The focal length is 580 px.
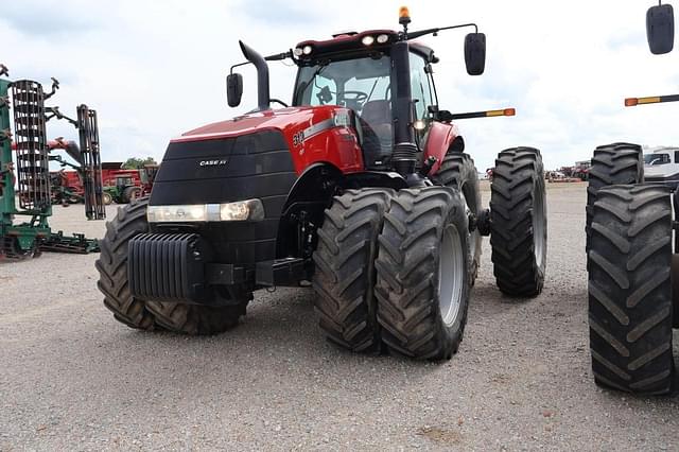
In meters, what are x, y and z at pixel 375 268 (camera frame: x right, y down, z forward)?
(0.24, 0.29, 3.93)

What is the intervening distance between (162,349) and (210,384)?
3.02ft

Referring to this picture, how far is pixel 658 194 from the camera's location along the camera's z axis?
10.6 feet

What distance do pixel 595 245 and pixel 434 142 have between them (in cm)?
289

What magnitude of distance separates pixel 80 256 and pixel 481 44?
8614 millimetres

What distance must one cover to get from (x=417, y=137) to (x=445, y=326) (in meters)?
2.12

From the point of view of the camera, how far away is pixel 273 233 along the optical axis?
4.14 m

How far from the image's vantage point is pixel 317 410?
3359 mm

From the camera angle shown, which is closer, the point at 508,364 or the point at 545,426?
the point at 545,426

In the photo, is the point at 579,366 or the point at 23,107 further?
the point at 23,107

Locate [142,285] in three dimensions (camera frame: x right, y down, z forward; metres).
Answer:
(-1.38, 0.42, 4.05)

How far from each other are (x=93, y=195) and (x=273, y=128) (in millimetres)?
8089

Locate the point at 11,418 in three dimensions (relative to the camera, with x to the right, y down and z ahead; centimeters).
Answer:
(-195, 114, 342)

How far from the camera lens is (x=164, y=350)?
4.53m

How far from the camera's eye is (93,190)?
11000mm

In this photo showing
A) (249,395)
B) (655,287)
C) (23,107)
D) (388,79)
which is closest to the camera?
(655,287)

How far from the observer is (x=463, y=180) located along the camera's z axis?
598 cm

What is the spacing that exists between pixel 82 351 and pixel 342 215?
8.04ft

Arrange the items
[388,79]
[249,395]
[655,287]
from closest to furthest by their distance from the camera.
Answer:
1. [655,287]
2. [249,395]
3. [388,79]

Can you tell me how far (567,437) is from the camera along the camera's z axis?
115 inches

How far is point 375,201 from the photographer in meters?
4.00

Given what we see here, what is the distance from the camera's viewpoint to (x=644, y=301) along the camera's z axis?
3014 millimetres
